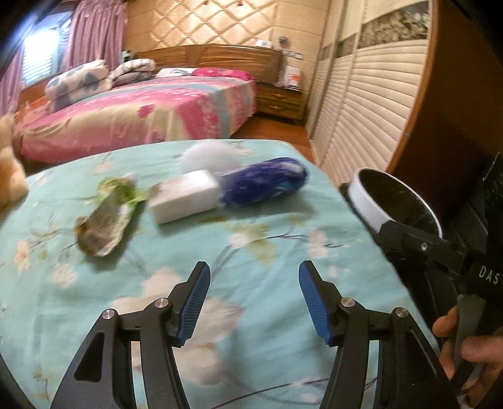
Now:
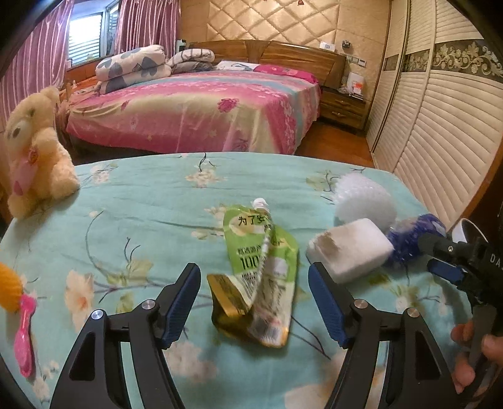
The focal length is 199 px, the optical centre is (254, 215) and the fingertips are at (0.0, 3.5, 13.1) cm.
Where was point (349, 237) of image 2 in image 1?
[177, 183]
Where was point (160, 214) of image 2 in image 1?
[71, 195]
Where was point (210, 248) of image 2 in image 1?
[92, 207]
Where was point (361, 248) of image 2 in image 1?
[181, 189]
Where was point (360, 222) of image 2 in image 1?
[194, 173]
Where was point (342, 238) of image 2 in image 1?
[170, 184]
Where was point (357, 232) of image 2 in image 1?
[186, 179]
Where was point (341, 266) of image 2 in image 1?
[156, 202]
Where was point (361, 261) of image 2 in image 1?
[175, 197]
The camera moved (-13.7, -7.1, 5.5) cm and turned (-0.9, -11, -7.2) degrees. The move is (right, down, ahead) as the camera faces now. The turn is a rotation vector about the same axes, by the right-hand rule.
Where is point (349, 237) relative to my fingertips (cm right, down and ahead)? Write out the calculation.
Same point in image 1: (177, 183)
Lens distortion: too large to triangulate
Depth by eye ≈ 16.0 cm
Right of the camera ≈ 8.4 cm
Down from the camera ≈ 1.9 cm
Offset = (right, down, depth) - fingertips = (8.4, 1.9, 16.0) - (0.0, 3.5, 13.1) = (8.4, -1.6, 2.9) cm
Between the fingers? no
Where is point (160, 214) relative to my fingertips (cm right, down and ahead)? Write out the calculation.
Same point in image 1: (71, 195)
Lens distortion: too large to triangulate
Depth by eye ≈ 21.9 cm
Right of the camera ≈ -11.3 cm
Down from the camera ≈ -0.1 cm
Offset = (right, down, depth) - fingertips = (-11.3, -0.1, 21.9) - (0.0, 3.5, 13.1) = (-11.3, -3.6, 8.8) cm
Between the fingers? no
